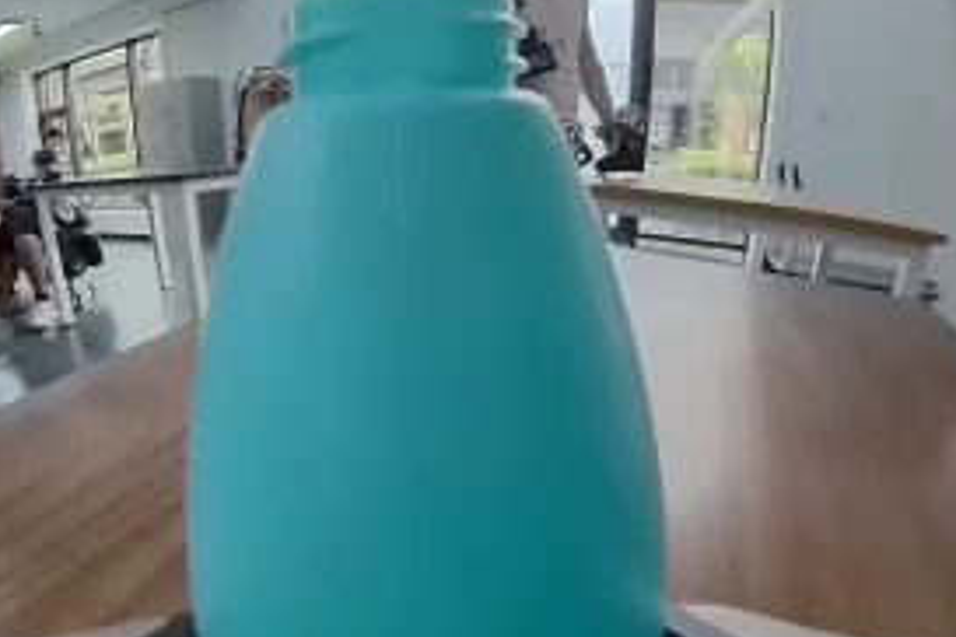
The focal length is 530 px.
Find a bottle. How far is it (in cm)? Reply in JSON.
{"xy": [421, 470], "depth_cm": 7.2}
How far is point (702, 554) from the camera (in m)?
0.162
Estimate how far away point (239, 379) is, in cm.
8.0
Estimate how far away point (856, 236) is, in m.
1.008
